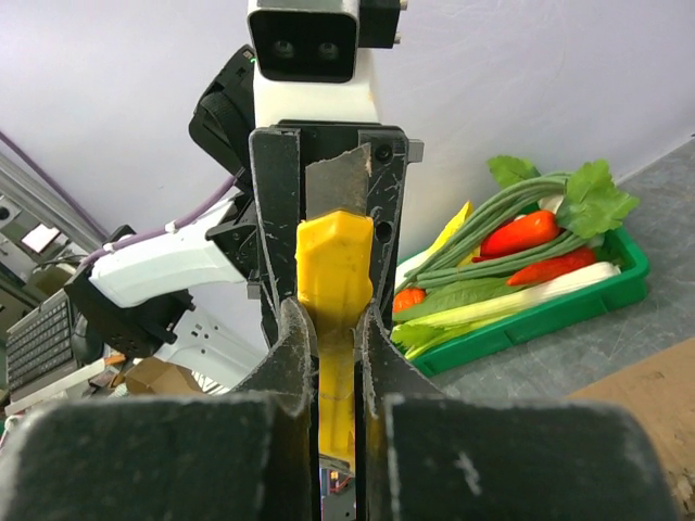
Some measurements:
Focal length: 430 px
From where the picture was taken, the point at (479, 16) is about 60.2 centimeters away.
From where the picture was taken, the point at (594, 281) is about 51.3 centimeters away.
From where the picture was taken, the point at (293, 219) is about 18.0 centimeters away.
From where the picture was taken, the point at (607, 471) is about 3.1 centimeters away.
